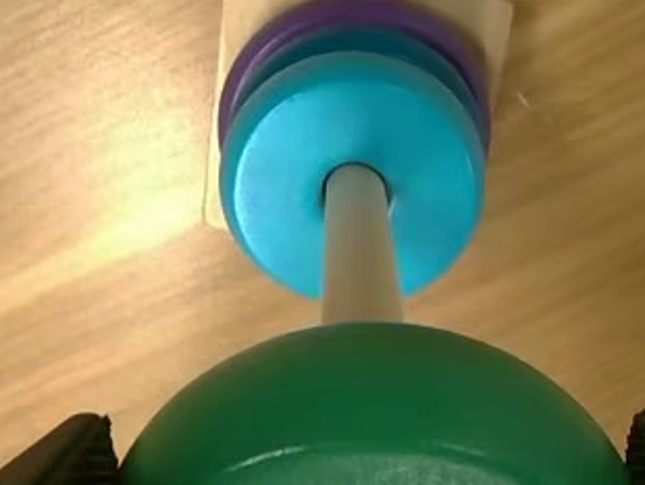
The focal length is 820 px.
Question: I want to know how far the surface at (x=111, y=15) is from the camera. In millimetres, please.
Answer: Roughly 250 millimetres.

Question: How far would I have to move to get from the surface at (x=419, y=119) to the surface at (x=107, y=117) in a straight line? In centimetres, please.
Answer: ~12.3 centimetres

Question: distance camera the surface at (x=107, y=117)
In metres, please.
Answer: About 0.264 metres from the camera.

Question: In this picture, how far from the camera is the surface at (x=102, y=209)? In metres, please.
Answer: Around 0.278 metres.

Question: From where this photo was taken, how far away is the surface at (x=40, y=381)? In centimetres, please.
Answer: 30.7 centimetres.

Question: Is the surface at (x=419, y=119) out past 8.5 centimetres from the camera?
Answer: Yes

